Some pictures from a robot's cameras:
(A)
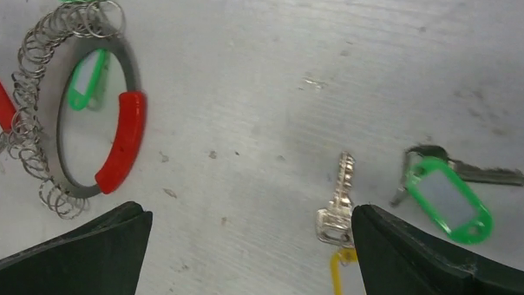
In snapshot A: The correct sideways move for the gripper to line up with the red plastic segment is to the left.
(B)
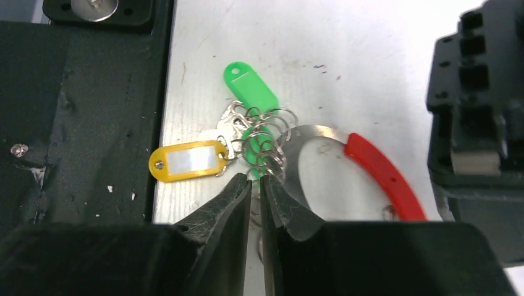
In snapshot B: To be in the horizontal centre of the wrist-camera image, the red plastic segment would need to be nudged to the left.
